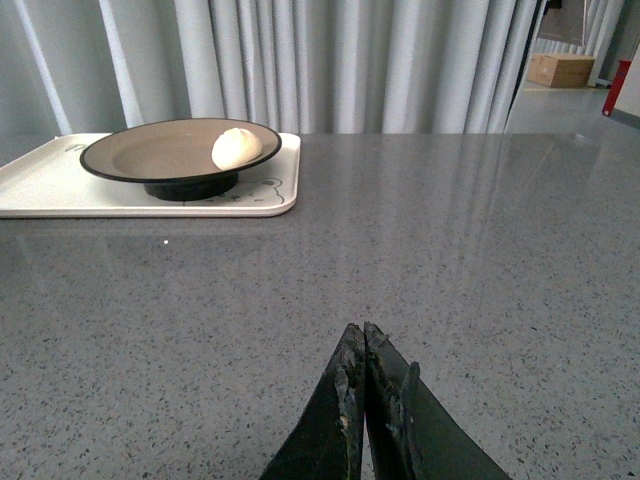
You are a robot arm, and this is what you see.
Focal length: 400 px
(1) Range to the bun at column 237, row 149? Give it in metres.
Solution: I'd estimate 0.45 metres.
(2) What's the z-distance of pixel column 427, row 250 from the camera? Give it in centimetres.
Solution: 37 centimetres, roughly.
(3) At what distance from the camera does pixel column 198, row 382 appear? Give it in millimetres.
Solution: Close to 239 millimetres.
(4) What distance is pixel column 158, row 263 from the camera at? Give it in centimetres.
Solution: Its depth is about 35 centimetres.
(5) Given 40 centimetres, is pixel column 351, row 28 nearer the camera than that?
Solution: nope
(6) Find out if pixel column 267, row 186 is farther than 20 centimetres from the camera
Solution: yep
